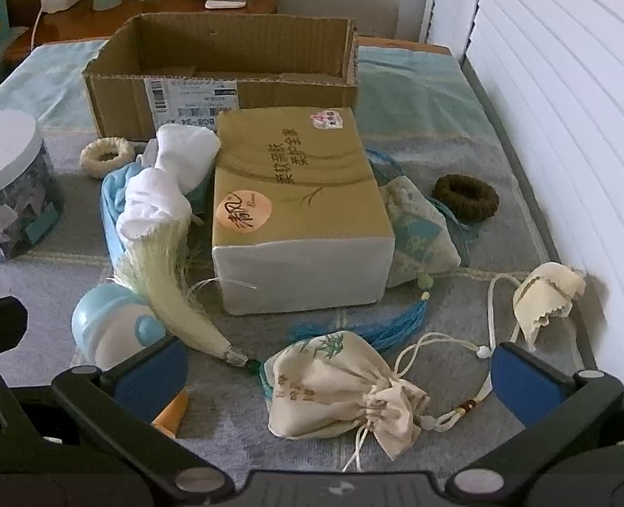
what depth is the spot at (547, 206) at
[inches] The depth is 14.0 inches.
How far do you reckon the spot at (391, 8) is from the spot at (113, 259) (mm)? Just about 988 millimetres.
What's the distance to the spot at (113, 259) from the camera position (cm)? Around 27.7 centimetres.
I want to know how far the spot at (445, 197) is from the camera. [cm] It's about 32.7 centimetres away.
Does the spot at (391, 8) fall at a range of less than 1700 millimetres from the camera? Yes.
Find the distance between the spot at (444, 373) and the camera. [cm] It's roughly 25.3 centimetres from the lens.
